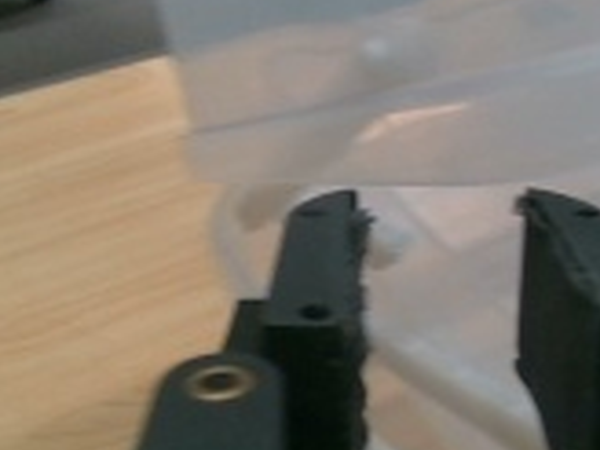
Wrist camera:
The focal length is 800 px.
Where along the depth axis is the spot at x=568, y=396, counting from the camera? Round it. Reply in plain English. Depth: 8 centimeters.
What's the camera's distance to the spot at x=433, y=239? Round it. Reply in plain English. 37 centimeters from the camera.
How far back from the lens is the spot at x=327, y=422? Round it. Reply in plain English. It's 8 centimeters away.
